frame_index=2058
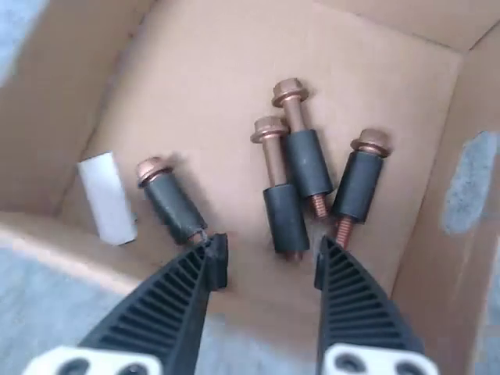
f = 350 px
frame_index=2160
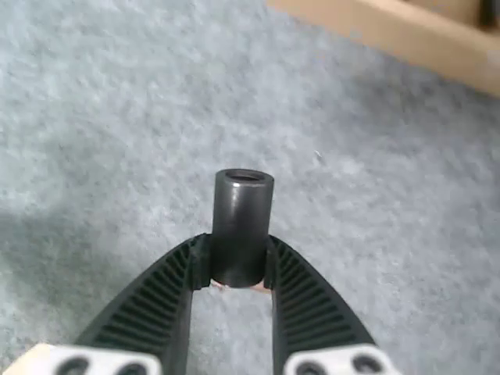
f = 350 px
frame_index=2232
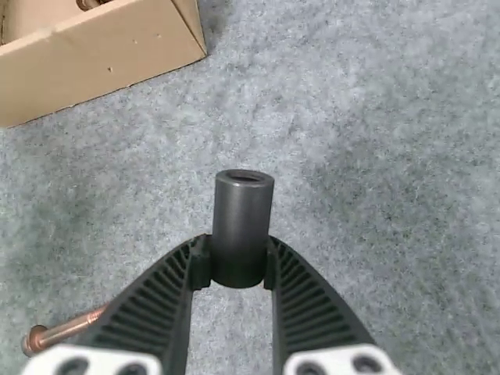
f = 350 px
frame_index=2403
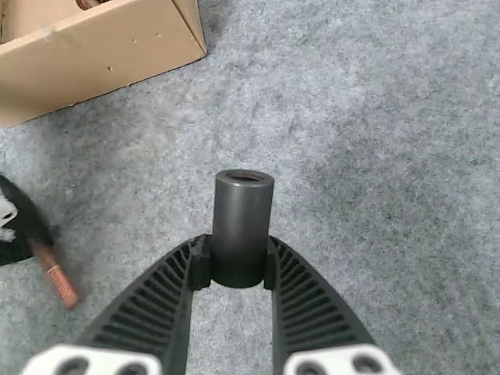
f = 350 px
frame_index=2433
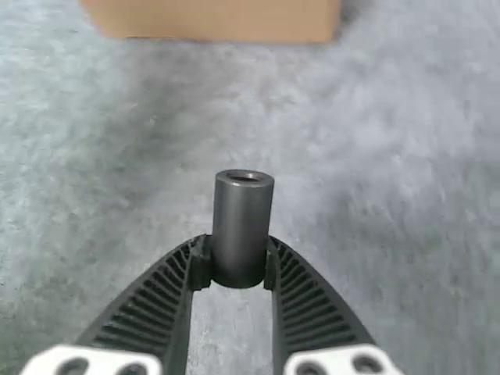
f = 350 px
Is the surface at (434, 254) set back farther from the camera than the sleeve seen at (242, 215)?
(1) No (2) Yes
2
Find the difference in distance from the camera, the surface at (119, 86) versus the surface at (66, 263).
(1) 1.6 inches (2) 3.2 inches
1
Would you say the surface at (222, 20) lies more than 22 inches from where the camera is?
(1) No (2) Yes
1
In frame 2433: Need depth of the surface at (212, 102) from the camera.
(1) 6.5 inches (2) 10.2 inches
2
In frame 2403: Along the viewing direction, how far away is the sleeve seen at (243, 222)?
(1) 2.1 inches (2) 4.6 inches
2
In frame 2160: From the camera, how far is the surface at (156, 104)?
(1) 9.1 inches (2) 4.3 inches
1
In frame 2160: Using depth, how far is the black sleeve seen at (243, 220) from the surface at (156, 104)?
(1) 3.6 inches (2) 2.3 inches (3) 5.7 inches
3
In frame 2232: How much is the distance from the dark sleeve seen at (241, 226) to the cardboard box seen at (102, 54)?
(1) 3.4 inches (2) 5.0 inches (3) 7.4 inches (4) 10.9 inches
3
